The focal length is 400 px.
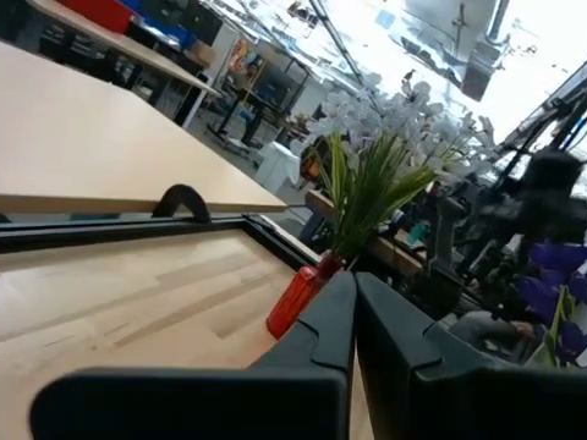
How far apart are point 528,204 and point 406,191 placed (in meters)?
0.17

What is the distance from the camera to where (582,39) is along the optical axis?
3291mm

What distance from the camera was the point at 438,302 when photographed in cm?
66.5

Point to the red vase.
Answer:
(297, 297)

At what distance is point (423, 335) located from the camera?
6.8 centimetres

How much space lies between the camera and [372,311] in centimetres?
8.1

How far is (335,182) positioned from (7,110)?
0.59 m

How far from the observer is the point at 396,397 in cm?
6.8

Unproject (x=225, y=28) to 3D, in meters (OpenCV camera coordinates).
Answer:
(-0.892, -2.555, 5.365)

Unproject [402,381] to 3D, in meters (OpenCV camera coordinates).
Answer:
(0.018, 0.027, 0.064)

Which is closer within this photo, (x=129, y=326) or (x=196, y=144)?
(x=129, y=326)

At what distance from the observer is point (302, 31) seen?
535.0 centimetres

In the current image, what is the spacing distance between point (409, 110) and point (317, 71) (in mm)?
5412

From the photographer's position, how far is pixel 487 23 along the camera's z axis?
151.59 inches

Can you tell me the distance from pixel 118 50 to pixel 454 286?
269.3 cm

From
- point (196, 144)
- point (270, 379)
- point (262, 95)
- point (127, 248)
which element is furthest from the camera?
point (262, 95)

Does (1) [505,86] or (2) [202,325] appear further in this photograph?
(1) [505,86]

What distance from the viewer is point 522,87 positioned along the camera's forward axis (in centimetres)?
422.2
